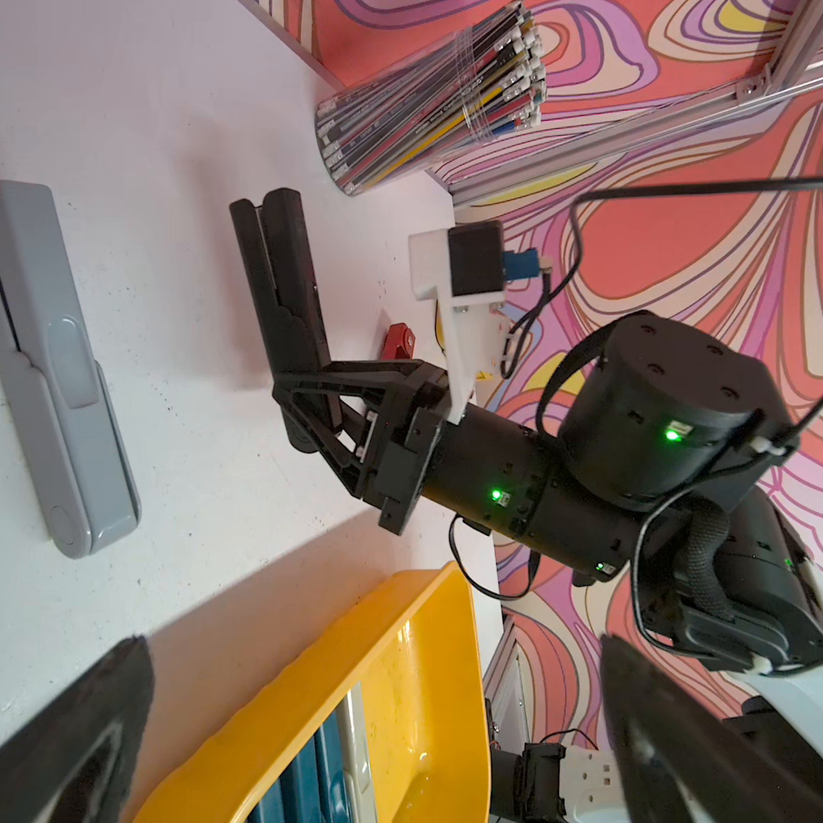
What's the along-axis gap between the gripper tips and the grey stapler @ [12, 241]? 117mm
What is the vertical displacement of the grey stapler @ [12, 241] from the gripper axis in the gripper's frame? up by 61mm
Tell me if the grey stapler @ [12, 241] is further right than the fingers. no
